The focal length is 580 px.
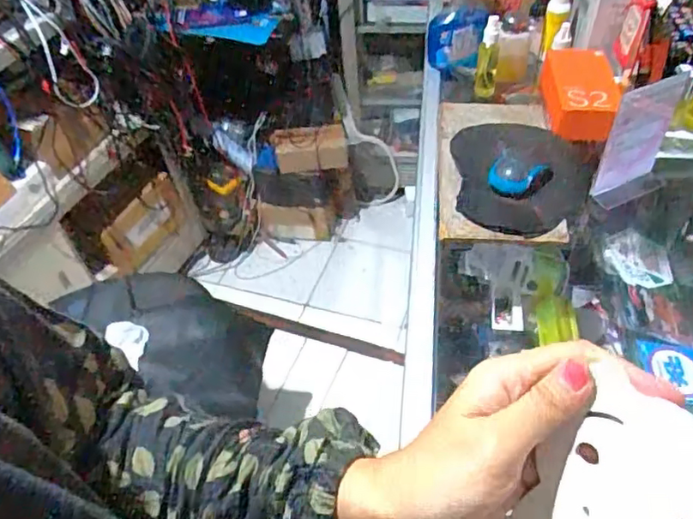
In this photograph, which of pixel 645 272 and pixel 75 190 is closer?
pixel 645 272

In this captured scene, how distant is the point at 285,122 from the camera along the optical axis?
1.816m

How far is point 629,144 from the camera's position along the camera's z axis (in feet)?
2.319

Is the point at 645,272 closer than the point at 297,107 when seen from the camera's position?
Yes

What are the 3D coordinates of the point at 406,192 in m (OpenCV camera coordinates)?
(0.210, -0.236, 2.019)

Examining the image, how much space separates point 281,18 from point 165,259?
80.1 cm

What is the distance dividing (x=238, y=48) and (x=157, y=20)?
211mm

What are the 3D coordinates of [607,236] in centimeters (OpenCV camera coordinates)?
(51.4, -4.5, 110.9)

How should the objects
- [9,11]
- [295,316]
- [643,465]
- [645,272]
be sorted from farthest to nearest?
[295,316] → [9,11] → [645,272] → [643,465]

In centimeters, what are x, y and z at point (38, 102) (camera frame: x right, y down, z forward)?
(-69.3, -35.5, 135.3)

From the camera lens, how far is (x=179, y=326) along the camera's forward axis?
1.206 metres

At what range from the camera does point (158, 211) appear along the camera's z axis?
68.39 inches

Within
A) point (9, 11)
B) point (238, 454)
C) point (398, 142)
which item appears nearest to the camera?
point (238, 454)

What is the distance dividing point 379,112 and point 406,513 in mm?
1803

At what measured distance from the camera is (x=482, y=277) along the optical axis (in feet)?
2.866

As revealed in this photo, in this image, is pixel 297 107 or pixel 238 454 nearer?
pixel 238 454

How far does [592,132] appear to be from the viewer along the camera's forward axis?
832 millimetres

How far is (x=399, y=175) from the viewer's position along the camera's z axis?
2087 mm

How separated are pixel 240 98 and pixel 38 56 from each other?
601mm

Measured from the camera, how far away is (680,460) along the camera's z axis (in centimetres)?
23.0

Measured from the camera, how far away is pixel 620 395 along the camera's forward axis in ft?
0.814

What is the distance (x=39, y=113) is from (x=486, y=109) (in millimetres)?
1044

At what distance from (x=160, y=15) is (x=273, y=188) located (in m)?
0.570
